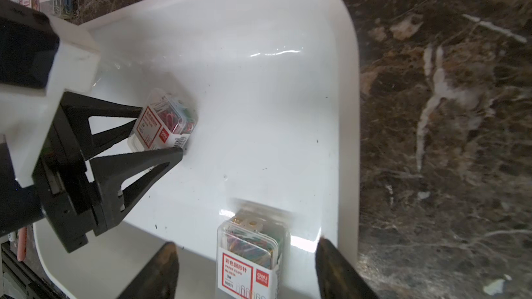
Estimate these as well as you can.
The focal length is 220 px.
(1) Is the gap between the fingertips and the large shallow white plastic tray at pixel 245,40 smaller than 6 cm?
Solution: nope
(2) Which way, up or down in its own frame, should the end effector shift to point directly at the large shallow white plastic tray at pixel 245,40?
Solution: up
